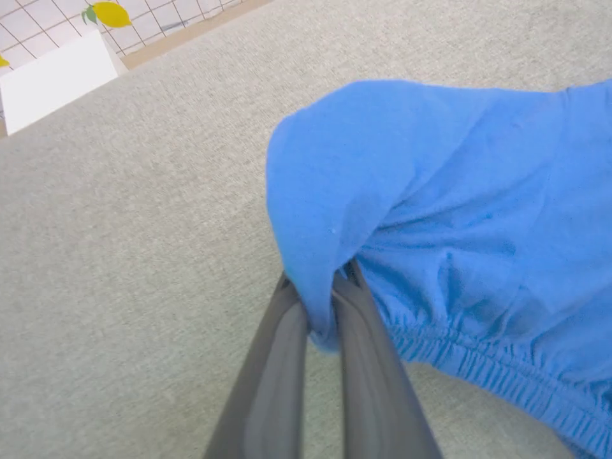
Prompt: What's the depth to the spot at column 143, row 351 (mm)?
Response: The spot at column 143, row 351 lies at roughly 169 mm from the camera.

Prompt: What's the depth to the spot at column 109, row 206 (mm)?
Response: The spot at column 109, row 206 lies at roughly 201 mm from the camera.

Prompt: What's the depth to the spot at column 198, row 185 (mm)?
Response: The spot at column 198, row 185 lies at roughly 200 mm from the camera.

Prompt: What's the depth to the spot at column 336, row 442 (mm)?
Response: The spot at column 336, row 442 lies at roughly 151 mm from the camera.

